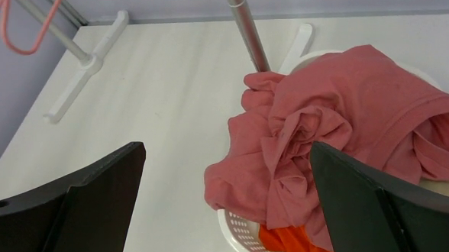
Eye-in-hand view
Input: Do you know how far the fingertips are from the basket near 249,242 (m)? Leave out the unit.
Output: 0.328
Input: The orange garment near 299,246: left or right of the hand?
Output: right
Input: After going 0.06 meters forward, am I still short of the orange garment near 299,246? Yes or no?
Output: no
